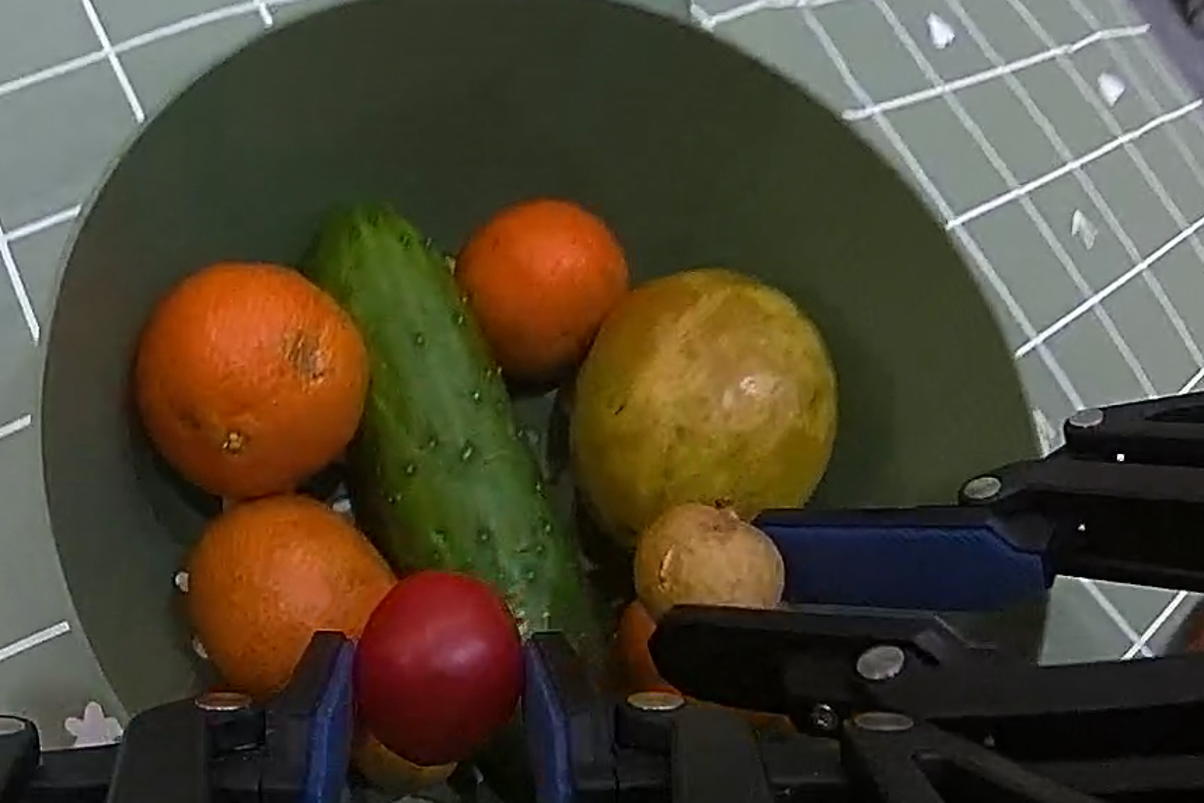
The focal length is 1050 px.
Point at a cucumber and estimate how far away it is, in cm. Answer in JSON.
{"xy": [438, 412], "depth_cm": 20.9}
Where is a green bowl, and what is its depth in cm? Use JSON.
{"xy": [586, 91], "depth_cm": 22.9}
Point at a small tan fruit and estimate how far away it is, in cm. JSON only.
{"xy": [707, 561], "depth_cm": 17.0}
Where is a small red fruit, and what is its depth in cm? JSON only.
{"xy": [438, 666], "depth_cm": 14.7}
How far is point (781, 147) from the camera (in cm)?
22.5
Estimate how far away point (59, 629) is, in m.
0.21
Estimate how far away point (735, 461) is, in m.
0.20
